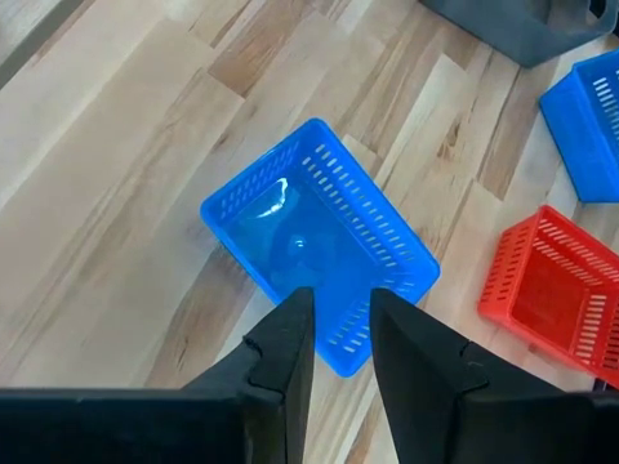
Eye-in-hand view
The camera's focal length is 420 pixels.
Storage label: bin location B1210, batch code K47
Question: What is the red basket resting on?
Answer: A wood-patterned surface

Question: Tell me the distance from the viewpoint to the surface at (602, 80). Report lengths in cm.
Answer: 48.3 centimetres

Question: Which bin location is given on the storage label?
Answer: The bin location is B1210.

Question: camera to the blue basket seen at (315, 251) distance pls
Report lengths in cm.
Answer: 35.1 centimetres

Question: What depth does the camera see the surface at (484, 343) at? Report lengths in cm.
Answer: 39.6 centimetres

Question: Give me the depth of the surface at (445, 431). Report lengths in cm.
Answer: 6.2 centimetres

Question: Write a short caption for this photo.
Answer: Black gripper over an empty plastic basket

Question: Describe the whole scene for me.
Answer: A camera mounted by a black gripper looks down at a wood-patterned surface with several plastic containers on it. An empty blue basket sits in front of the gripper's fingers, with a red basket and another blue one off to the right. Part of a dark grey container shows at the top.

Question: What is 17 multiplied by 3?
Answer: 51

